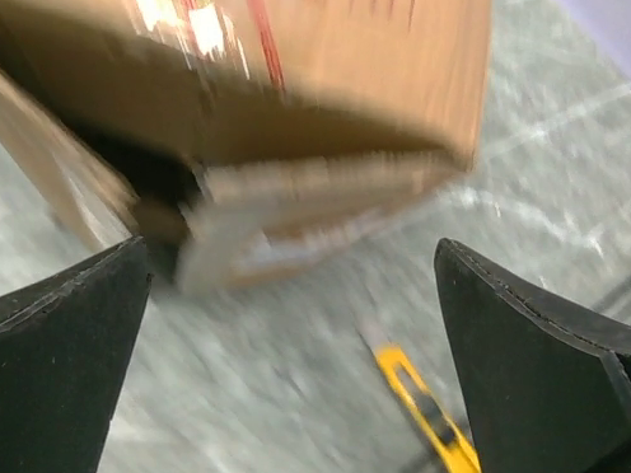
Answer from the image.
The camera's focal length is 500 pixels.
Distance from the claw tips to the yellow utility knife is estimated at 0.32 m.
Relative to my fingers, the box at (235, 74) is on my left.
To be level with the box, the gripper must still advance 0.04 m.
